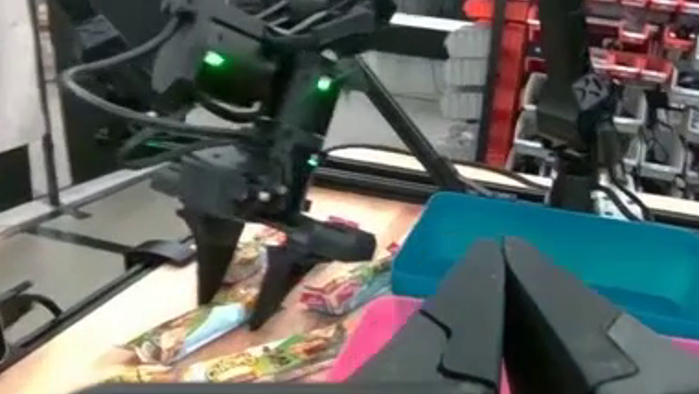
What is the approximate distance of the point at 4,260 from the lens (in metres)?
2.220

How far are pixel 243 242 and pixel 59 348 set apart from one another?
0.185m

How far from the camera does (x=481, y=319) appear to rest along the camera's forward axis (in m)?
0.071

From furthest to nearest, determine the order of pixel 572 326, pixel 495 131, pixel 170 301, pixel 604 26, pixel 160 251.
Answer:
pixel 495 131 → pixel 604 26 → pixel 160 251 → pixel 170 301 → pixel 572 326

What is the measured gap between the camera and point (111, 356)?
0.442 metres

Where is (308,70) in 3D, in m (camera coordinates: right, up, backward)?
(-0.029, 0.093, -0.442)

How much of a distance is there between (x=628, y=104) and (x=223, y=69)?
2.070 metres

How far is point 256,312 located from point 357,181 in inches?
12.02

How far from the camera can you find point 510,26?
8.134 ft

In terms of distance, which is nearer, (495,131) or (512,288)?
(512,288)

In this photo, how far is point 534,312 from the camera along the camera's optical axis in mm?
74

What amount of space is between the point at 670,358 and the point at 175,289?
0.500 metres

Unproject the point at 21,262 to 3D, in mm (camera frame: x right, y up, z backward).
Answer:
(-1095, -214, -2208)

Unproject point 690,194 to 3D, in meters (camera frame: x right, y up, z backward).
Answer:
(1.246, 0.006, -2.023)

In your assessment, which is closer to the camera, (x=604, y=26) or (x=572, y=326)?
(x=572, y=326)

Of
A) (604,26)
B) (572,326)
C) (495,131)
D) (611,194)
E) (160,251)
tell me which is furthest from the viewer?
(495,131)

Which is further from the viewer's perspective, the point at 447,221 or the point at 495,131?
the point at 495,131

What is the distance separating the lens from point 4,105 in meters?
2.322

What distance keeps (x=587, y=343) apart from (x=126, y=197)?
2.917m

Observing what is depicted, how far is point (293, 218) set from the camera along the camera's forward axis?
45.6cm

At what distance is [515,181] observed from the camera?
30.88 inches

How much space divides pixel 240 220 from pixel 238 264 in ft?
0.404

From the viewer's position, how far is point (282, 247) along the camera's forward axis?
1.549 ft
